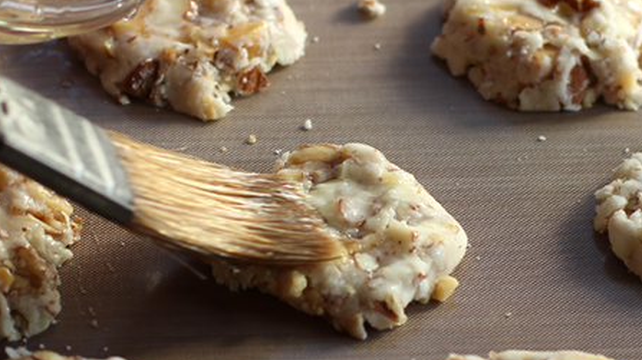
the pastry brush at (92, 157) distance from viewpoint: 307 mm.
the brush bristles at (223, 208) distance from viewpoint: 329 mm.
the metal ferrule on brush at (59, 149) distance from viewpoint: 300 mm.
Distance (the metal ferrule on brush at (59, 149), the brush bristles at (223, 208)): 43 mm.
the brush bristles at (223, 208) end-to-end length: 48 mm.
